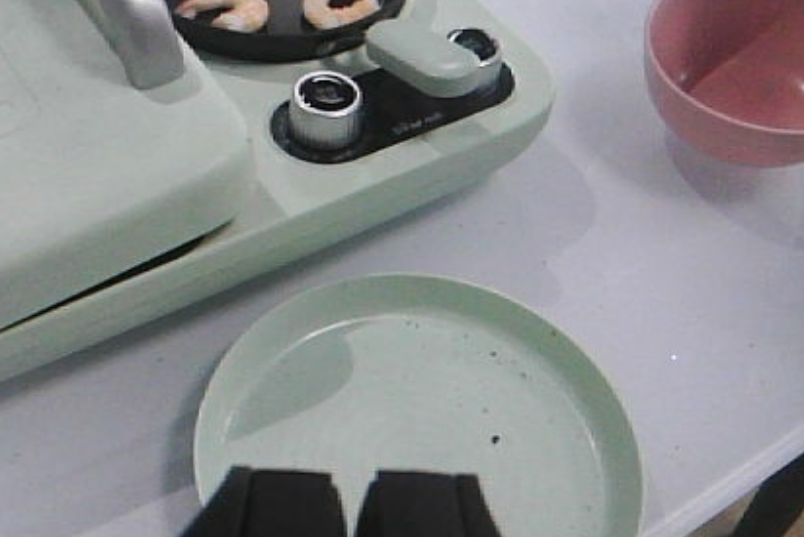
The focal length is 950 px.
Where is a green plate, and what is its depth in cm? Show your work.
Location: (363, 375)
Edge pixels: (227, 353), (641, 500)
Apparent size = √((641 − 227)² + (500 − 353)²) = 439 px
Real size ≈ 18.3 cm
Distance = focal length × real size / apparent size = 950 × 18.3 / 439 = 39.6 cm
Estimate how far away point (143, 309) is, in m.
0.403
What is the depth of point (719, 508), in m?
0.413
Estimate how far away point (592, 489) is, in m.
0.405
